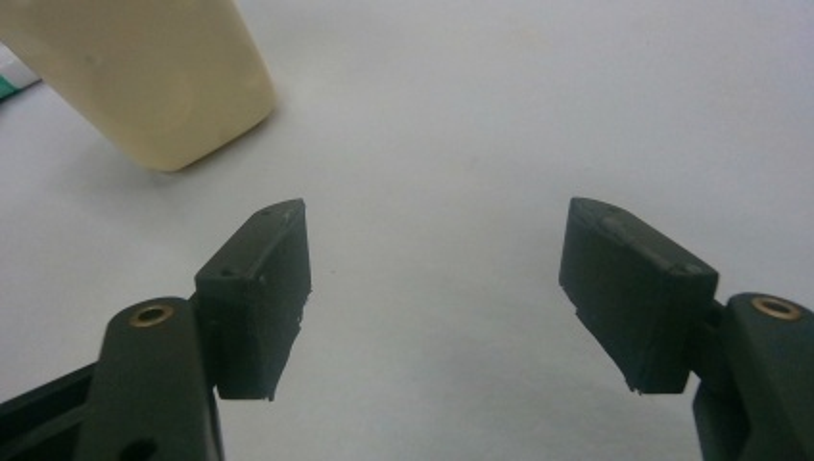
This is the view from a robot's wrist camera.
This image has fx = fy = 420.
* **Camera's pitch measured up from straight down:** 33 deg
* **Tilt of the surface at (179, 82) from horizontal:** 90 deg
